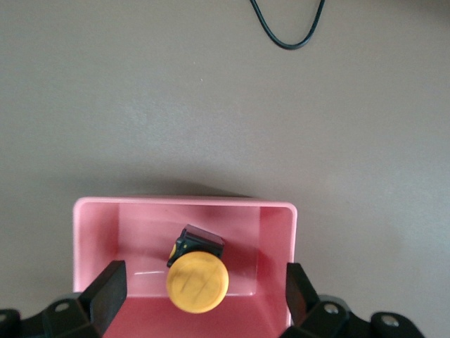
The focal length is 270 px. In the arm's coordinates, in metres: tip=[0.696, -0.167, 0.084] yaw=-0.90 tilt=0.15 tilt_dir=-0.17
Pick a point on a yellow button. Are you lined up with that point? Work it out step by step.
Yellow button: at (197, 277)
Spot straight below the gripper: (208, 266)
Offset right in the image ≈ -0.006 m
Offset up in the image ≈ -0.006 m
Image right, in the arm's axes = (cos(yaw), sin(yaw)) = (cos(-0.90), sin(-0.90)) = (0.622, -0.783)
Image up, in the arm's axes = (-sin(yaw), cos(yaw)) = (0.783, 0.622)
Move = offset right · image right + offset up · image up = -0.006 · (0.622, -0.783) + (-0.006) · (0.783, 0.622) = (-0.008, 0.001) m
Goal = tip + move = (0.696, -0.167) + (-0.008, 0.001) = (0.688, -0.166) m
Length of the move = √((-0.008)² + 0.001²) = 0.008 m
Lined up (within 0.02 m)? 0.008 < 0.02, so yes
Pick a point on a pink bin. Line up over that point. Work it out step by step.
Pink bin: at (136, 230)
Spot straight below the gripper: (208, 266)
Offset right in the image ≈ -0.058 m
Offset up in the image ≈ 0.007 m
Image right, in the arm's axes = (cos(yaw), sin(yaw)) = (cos(-0.90), sin(-0.90)) = (0.622, -0.783)
Image up, in the arm's axes = (-sin(yaw), cos(yaw)) = (0.783, 0.622)
Move = offset right · image right + offset up · image up = -0.058 · (0.622, -0.783) + 0.007 · (0.783, 0.622) = (-0.031, 0.050) m
Goal = tip + move = (0.696, -0.167) + (-0.031, 0.050) = (0.665, -0.117) m
Length of the move = √((-0.031)² + 0.050²) = 0.059 m
Lined up before moving (within 0.02 m)? 0.059 ≥ 0.02, so no
